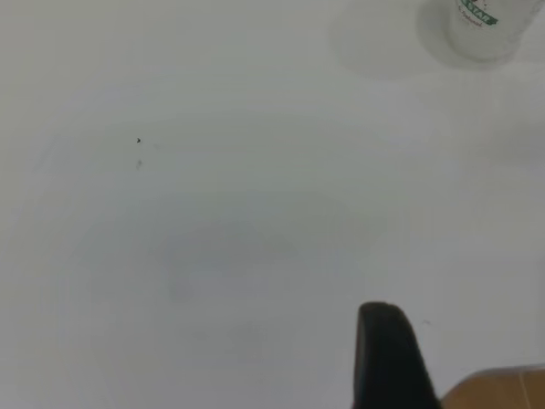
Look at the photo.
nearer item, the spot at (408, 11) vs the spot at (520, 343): the spot at (520, 343)
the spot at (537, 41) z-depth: 0.593 m
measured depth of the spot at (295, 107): 0.564 m
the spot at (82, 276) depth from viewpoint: 0.501 m
